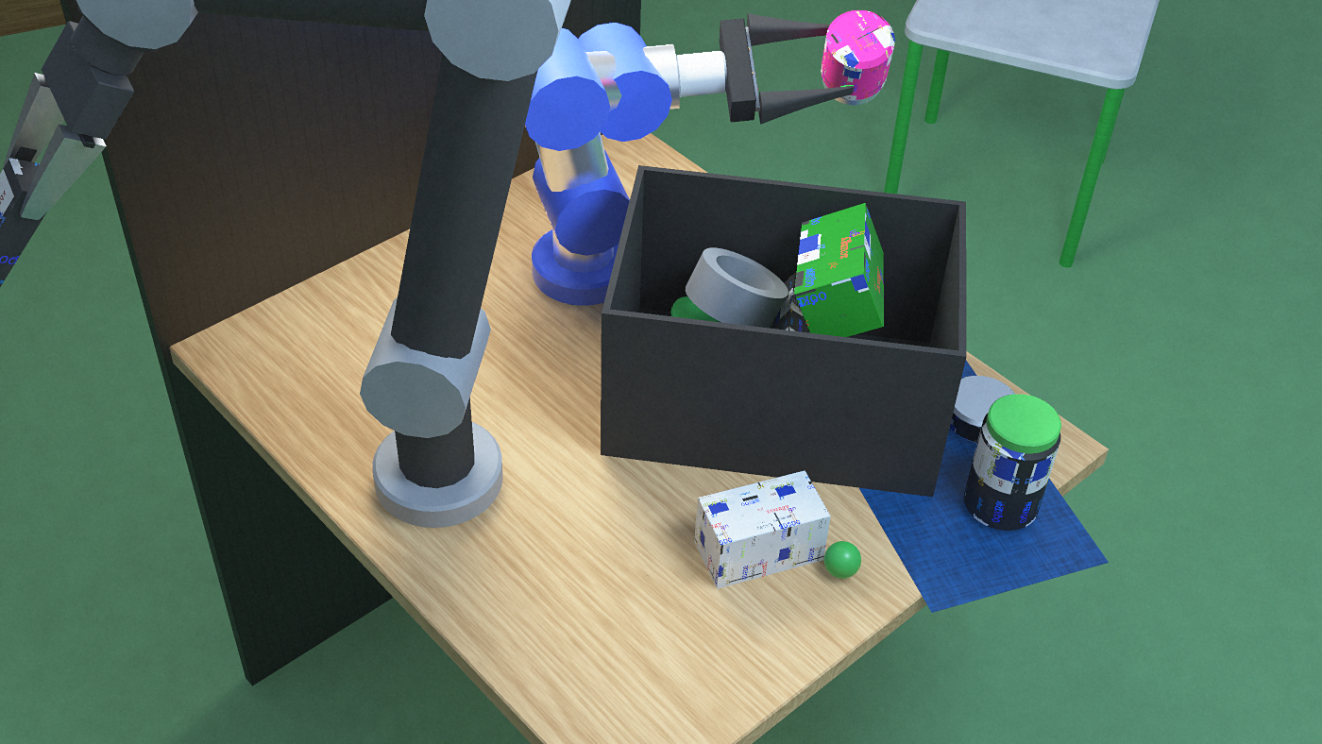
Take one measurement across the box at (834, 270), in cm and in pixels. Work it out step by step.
True size ≈ 9.8 cm
Opposite edges: (797, 270), (883, 270)
Apparent size = 883 - 797 = 86 px
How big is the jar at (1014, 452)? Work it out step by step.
True size ≈ 15.4 cm
Opposite edges: (992, 527), (1032, 396)
Apparent size = √((1032 - 992)² + (527 - 396)²) = 137 px
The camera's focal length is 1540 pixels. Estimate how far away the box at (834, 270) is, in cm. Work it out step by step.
Depth = focal length × true size / apparent size = 1540 × 9.8 / 86 = 175.5 cm
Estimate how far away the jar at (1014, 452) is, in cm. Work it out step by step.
Depth = focal length × true size / apparent size = 1540 × 15.4 / 137 = 173.1 cm
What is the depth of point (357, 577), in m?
2.391
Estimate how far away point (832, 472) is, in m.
1.727
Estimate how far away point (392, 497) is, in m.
1.663
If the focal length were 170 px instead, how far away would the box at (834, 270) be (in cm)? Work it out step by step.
Depth = focal length × true size / apparent size = 170 × 9.8 / 86 = 19.4 cm
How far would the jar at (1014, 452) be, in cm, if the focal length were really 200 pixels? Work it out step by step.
Depth = focal length × true size / apparent size = 200 × 15.4 / 137 = 22.5 cm
